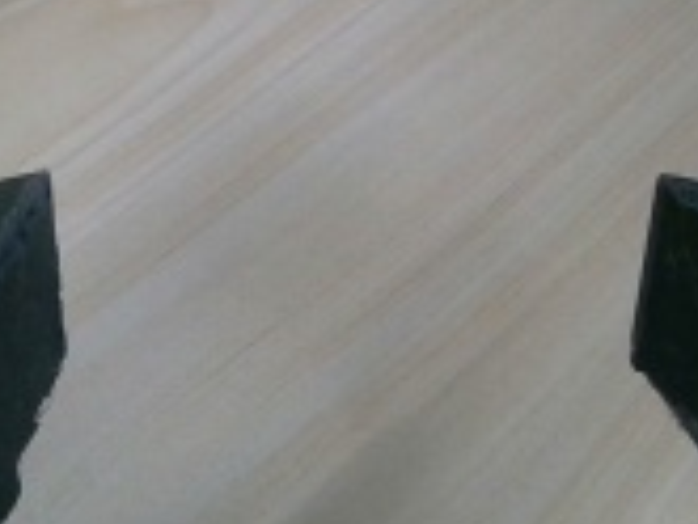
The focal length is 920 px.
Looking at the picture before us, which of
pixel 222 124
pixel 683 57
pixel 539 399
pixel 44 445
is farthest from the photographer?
pixel 683 57

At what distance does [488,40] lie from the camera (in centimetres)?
22.6

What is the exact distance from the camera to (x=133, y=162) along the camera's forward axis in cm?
19.0

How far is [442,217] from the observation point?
19.5 cm

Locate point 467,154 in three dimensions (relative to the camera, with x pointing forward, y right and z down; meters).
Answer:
(0.205, 0.026, -0.024)

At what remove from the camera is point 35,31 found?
0.20 meters

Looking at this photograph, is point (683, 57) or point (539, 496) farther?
point (683, 57)

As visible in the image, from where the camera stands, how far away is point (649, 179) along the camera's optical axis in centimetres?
20.9

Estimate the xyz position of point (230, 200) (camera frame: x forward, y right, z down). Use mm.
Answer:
(189, -25, -13)

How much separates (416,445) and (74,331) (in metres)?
0.07

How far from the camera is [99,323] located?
17.0 centimetres

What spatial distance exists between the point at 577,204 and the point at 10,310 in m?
0.15

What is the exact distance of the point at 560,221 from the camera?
0.20m

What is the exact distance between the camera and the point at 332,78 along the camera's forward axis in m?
0.21

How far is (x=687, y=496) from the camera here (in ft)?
0.56

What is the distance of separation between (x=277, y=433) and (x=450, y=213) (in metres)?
0.06

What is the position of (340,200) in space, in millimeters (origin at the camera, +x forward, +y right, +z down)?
(193, -2, -13)

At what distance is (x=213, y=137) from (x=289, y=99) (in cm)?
2.1

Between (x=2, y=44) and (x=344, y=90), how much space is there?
8.0 cm

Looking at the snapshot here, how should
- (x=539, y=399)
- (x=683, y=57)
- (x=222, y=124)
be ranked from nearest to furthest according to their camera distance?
(x=539, y=399), (x=222, y=124), (x=683, y=57)

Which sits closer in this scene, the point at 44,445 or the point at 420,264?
the point at 44,445

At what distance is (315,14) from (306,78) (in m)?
0.02
